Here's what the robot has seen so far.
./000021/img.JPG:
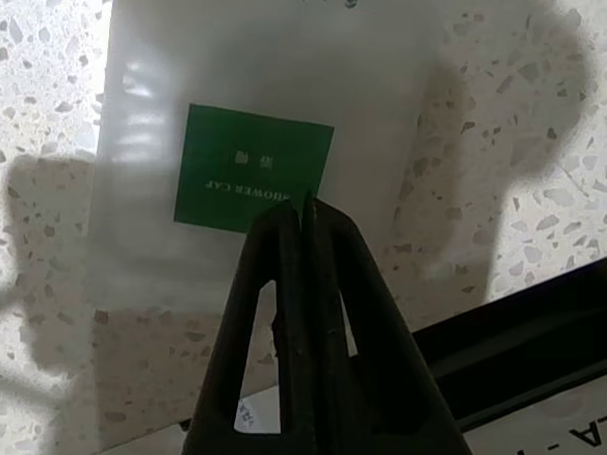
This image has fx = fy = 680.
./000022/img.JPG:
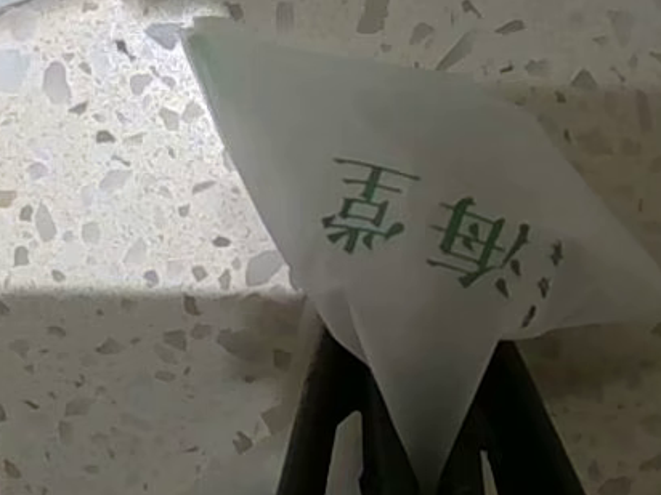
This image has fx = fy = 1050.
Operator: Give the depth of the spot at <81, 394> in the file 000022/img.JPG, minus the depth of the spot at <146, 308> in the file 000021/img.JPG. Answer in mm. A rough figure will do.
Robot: -27 mm
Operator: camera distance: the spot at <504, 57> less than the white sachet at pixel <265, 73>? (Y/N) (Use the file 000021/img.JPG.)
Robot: N
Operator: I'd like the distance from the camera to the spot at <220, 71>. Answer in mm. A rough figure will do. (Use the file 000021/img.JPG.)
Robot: 130 mm
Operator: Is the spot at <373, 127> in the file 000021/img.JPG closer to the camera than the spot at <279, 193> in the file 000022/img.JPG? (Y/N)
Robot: N
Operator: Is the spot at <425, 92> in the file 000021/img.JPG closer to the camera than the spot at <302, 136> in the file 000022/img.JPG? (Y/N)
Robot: N
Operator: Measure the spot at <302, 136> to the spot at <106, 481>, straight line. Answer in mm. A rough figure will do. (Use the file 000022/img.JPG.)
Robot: 56 mm
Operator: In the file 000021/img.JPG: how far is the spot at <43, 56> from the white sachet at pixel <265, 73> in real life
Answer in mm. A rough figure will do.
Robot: 47 mm
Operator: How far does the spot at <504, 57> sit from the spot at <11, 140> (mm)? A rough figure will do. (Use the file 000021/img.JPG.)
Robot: 109 mm
